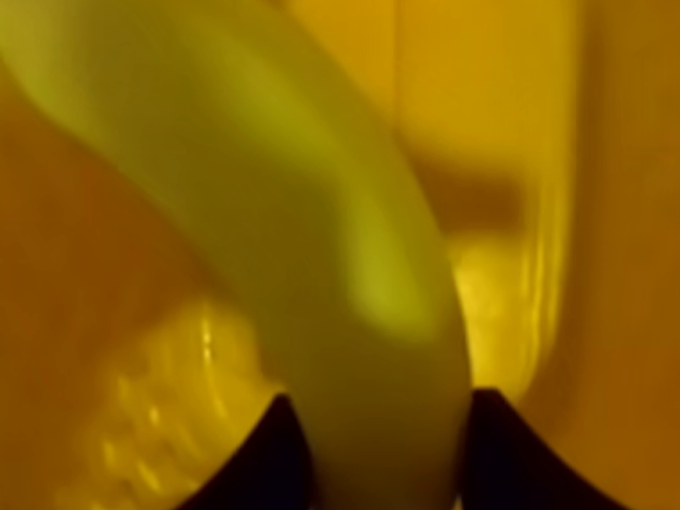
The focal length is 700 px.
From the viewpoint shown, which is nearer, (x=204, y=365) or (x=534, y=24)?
(x=534, y=24)

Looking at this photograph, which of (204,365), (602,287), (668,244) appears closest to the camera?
(668,244)

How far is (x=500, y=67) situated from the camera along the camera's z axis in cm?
20.4

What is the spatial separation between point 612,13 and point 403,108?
7.1 centimetres

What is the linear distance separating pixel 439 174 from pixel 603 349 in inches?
2.97

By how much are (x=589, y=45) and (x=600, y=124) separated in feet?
0.082

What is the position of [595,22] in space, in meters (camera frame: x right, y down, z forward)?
(0.077, -0.072, 0.194)

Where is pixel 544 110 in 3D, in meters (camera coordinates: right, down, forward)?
(0.063, -0.045, 0.205)

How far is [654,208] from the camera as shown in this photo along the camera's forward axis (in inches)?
7.20

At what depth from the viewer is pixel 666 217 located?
178 mm

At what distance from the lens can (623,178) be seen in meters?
0.194

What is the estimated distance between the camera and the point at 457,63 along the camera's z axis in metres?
0.205

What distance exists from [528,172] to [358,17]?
0.234 ft

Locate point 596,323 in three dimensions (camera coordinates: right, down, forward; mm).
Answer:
(80, 21, 206)

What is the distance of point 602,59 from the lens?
0.195 m

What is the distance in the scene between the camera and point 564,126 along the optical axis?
0.204 m

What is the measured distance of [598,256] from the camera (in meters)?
0.203

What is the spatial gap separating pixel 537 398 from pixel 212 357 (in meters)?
0.112

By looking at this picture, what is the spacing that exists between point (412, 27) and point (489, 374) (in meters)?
0.113

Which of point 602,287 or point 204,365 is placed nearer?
point 602,287

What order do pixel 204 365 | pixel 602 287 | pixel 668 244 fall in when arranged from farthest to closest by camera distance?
1. pixel 204 365
2. pixel 602 287
3. pixel 668 244

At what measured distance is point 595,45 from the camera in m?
0.196

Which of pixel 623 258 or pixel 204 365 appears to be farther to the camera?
pixel 204 365
